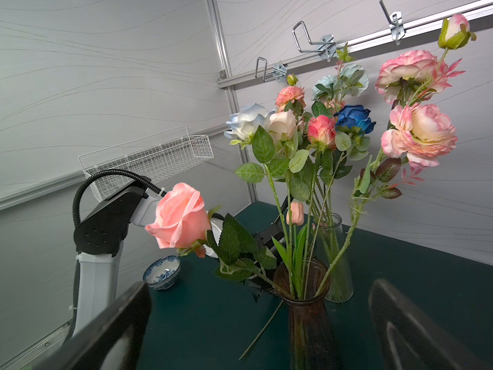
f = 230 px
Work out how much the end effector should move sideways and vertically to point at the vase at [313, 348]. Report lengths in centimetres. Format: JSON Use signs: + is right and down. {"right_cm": 9.8, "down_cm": 35.3}
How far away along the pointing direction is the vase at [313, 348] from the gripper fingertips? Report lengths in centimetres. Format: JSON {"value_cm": 15.9}
